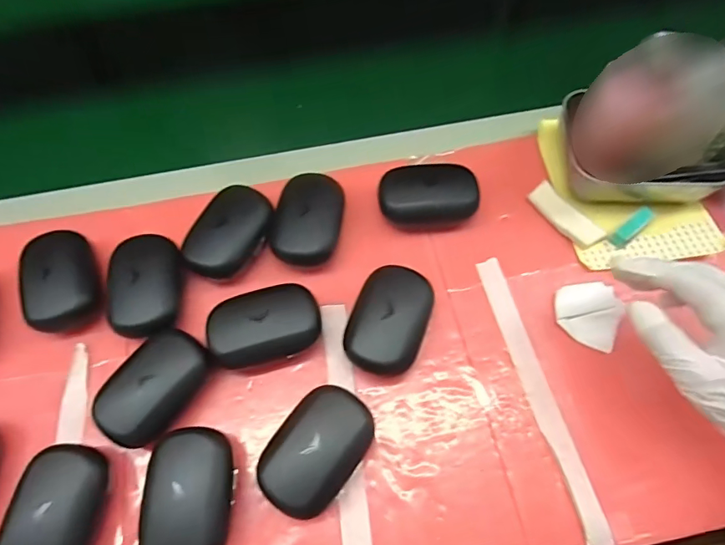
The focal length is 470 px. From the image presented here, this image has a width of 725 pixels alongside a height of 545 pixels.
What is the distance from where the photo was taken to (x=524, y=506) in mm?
326

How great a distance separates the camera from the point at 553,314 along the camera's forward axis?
38.0cm

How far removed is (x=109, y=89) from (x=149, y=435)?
4.234 ft

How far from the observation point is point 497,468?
0.336 meters

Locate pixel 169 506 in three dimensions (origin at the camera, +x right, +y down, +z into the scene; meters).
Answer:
(-0.122, 0.148, 0.299)

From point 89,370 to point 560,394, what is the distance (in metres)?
0.367

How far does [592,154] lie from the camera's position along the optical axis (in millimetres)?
399

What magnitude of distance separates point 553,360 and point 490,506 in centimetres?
11.7

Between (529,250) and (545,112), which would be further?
(545,112)

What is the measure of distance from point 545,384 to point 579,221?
5.76 inches

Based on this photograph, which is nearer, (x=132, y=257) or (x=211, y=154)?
(x=132, y=257)

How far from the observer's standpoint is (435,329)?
38.3cm

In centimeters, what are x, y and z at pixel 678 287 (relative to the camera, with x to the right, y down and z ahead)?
(19.8, 0.9, 29.5)

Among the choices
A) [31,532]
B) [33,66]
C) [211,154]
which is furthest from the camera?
[211,154]

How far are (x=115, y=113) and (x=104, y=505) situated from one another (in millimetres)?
1318

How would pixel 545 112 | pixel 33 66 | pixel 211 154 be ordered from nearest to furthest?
pixel 545 112 → pixel 33 66 → pixel 211 154

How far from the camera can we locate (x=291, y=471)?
30.7 cm

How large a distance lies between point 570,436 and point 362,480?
154mm

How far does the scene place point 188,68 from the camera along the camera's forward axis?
56.03 inches

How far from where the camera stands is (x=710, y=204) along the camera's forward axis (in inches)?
16.78

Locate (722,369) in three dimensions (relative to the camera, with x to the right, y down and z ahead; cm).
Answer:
(21.0, 5.7, 27.5)

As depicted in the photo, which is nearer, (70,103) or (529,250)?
(529,250)

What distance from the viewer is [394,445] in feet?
1.130
